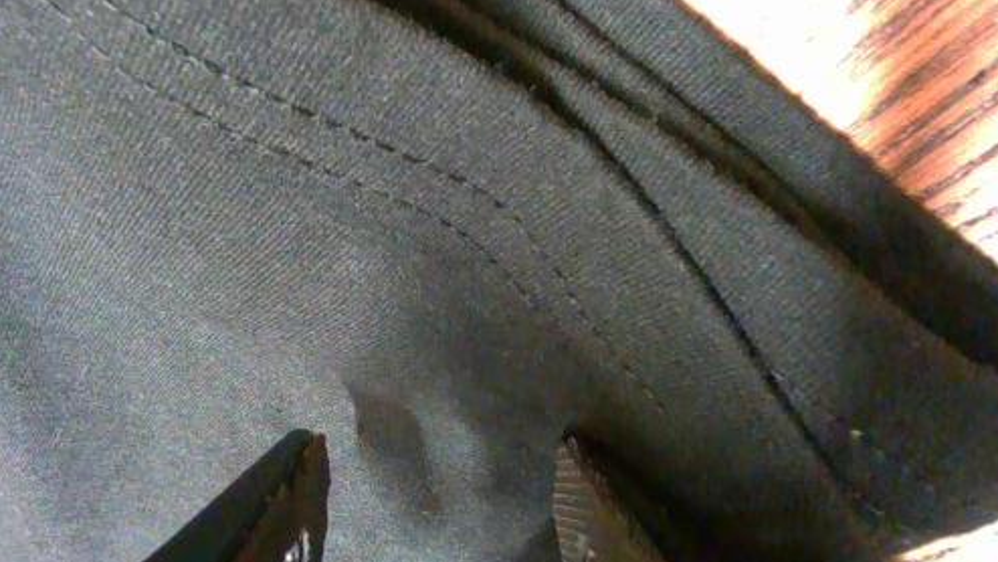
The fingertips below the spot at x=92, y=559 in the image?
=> no
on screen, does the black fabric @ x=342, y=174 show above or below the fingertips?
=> above
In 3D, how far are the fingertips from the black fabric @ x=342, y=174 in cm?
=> about 4.6 centimeters
